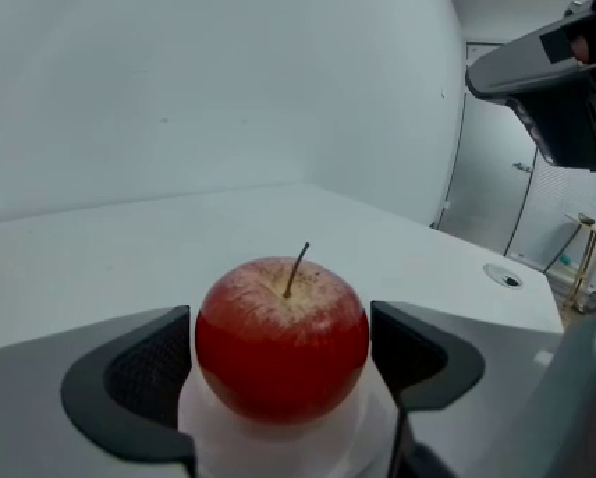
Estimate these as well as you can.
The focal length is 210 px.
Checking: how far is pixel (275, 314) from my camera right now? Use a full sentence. The depth of pixel (275, 314) is 0.079 m.
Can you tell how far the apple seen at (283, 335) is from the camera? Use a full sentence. The apple seen at (283, 335) sits 0.074 m from the camera.
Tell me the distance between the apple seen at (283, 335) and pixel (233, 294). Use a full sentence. The distance separating the apple seen at (283, 335) and pixel (233, 294) is roughly 0.027 m.
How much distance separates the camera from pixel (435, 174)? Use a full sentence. In this image, the depth of pixel (435, 174) is roughly 1.541 m.
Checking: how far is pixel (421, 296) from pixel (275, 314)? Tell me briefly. Straight-line distance, pixel (421, 296) to pixel (275, 314): 0.213 m.
